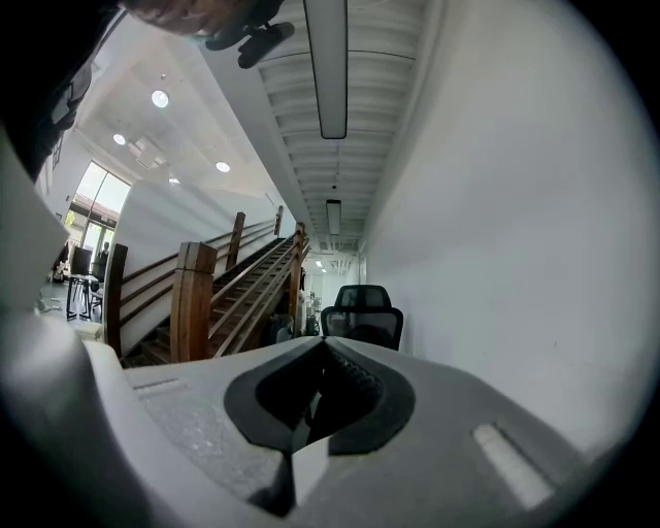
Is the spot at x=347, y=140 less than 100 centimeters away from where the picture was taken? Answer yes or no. No
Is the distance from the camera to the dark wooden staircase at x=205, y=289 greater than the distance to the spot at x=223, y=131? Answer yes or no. No
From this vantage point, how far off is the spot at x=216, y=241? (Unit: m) 2.806 meters
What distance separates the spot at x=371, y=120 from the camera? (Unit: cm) 106.7 centimeters
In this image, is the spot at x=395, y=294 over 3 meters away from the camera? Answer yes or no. No
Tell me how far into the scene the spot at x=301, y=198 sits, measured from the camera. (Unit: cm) 229.4 centimeters
